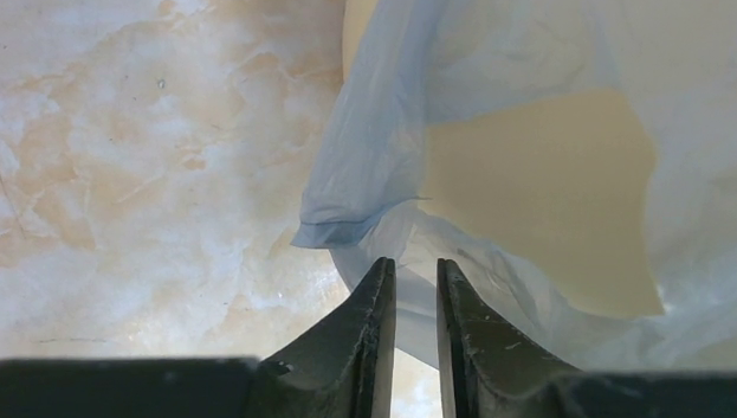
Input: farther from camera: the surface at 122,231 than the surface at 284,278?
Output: no
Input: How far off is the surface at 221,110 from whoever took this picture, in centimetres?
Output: 19.4 centimeters
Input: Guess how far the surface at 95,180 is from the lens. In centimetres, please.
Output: 17.9 centimeters
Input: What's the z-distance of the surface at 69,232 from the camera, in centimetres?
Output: 17.7 centimeters
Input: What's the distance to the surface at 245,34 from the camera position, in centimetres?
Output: 19.5 centimeters
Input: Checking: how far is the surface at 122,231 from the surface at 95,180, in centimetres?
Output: 1.9 centimeters
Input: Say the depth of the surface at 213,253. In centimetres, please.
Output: 19.9 centimeters
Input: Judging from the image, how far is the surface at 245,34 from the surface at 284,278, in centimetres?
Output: 9.6 centimeters
